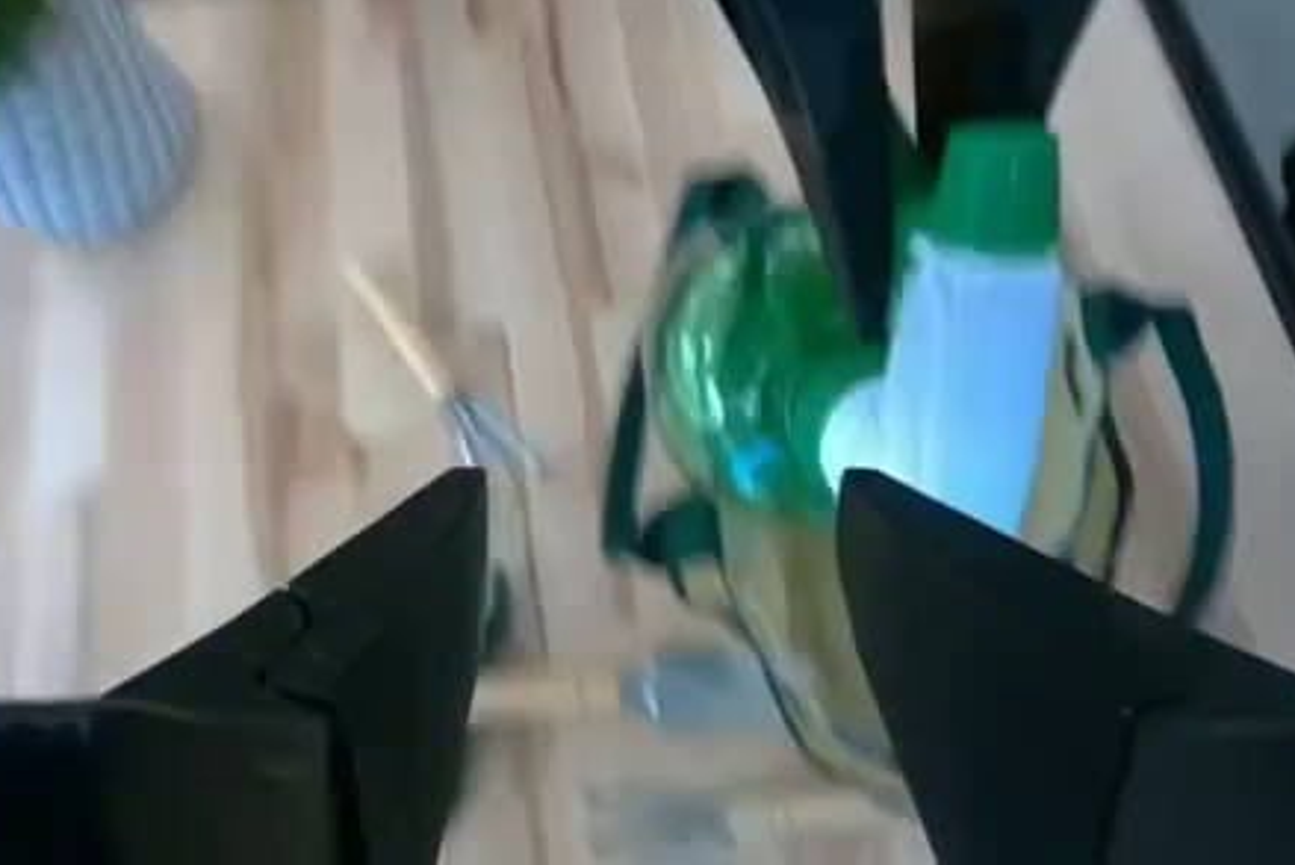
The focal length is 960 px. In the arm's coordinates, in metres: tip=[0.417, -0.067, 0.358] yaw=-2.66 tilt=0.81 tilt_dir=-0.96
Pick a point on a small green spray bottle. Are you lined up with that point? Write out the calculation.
Small green spray bottle: at (960, 320)
Going straight down, the gripper lands at: (710, 726)
Gap right in the image ≈ 0.042 m
Gap up in the image ≈ 0.032 m
Image right, in the arm's axes = (cos(yaw), sin(yaw)) = (cos(-2.66), sin(-2.66)) = (-0.886, -0.463)
Image up, in the arm's axes = (-sin(yaw), cos(yaw)) = (0.463, -0.886)
Move = gap right * image right + gap up * image up = 0.042 * (-0.886, -0.463) + 0.032 * (0.463, -0.886) = (-0.022, -0.048) m
Target = tip + move = (0.417, -0.067) + (-0.022, -0.048) = (0.395, -0.115) m
Length of the move = sqrt((-0.022)^2 + (-0.048)^2) = 0.053 m
Lined up (within 0.02 m)? 0.053 >= 0.02, so no
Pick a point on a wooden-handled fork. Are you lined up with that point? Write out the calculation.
Wooden-handled fork: at (432, 370)
Going straight down, the gripper lands at: (710, 726)
Gap right in the image ≈ -0.129 m
Gap up in the image ≈ 0.166 m
Image right, in the arm's axes = (cos(yaw), sin(yaw)) = (cos(-2.66), sin(-2.66)) = (-0.886, -0.463)
Image up, in the arm's axes = (-sin(yaw), cos(yaw)) = (0.463, -0.886)
Move = gap right * image right + gap up * image up = -0.129 * (-0.886, -0.463) + 0.166 * (0.463, -0.886) = (0.191, -0.087) m
Target = tip + move = (0.417, -0.067) + (0.191, -0.087) = (0.608, -0.154) m
Length of the move = sqrt(0.191^2 + (-0.087)^2) = 0.210 m
Lined up (within 0.02 m)? 0.210 >= 0.02, so no
